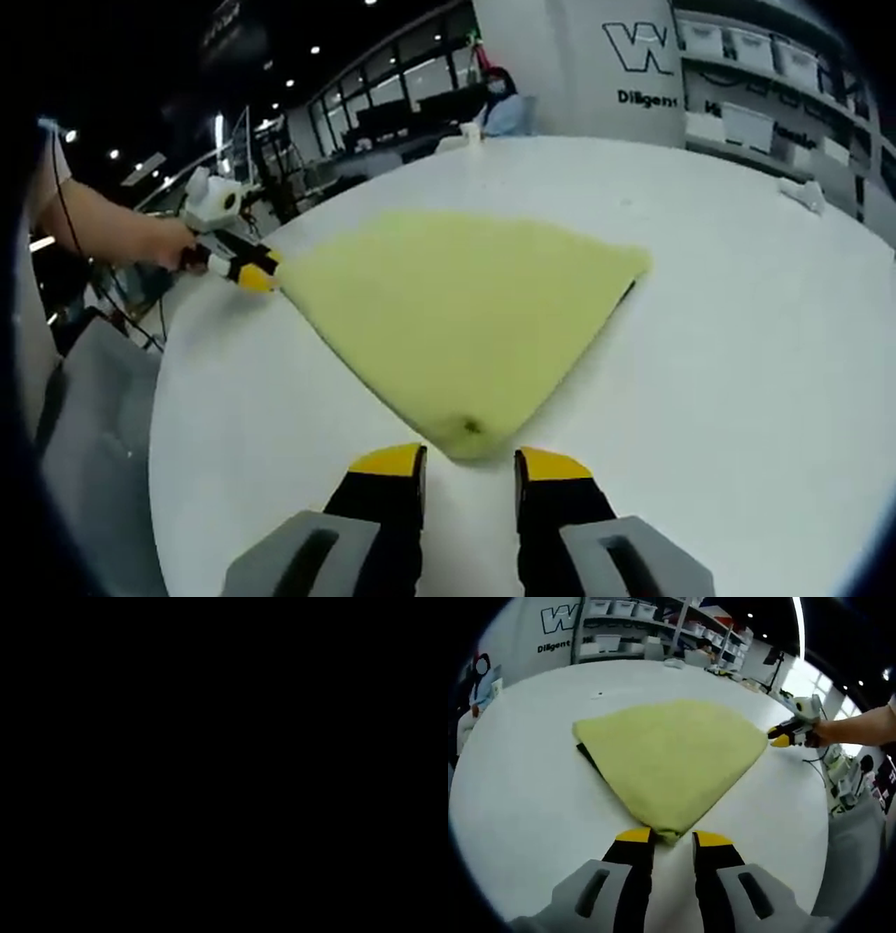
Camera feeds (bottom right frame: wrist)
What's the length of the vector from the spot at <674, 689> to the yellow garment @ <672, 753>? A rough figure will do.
about 31 cm

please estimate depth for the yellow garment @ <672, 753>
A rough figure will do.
about 19 cm

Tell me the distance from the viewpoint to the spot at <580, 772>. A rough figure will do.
about 14 cm

